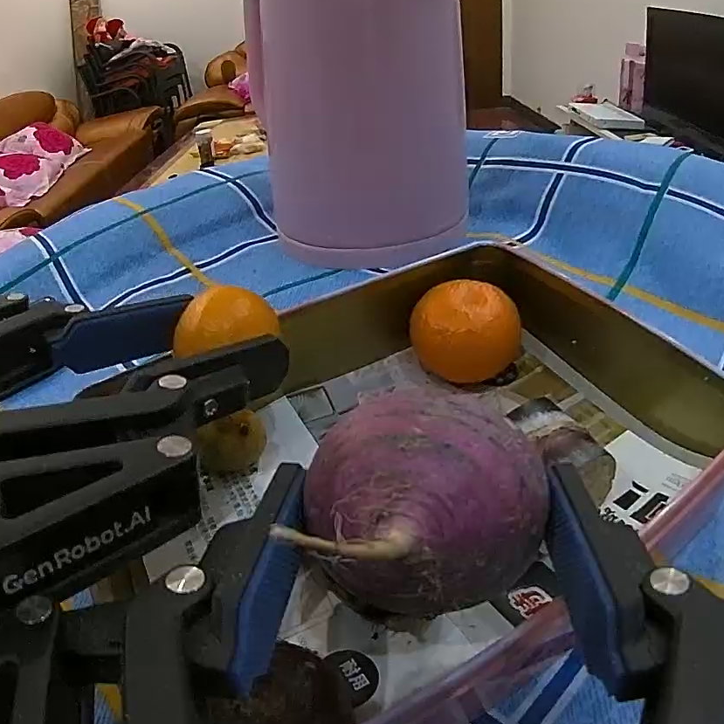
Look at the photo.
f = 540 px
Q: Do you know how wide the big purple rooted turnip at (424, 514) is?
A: about 4.8 cm
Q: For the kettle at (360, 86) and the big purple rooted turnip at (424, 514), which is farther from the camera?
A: the kettle
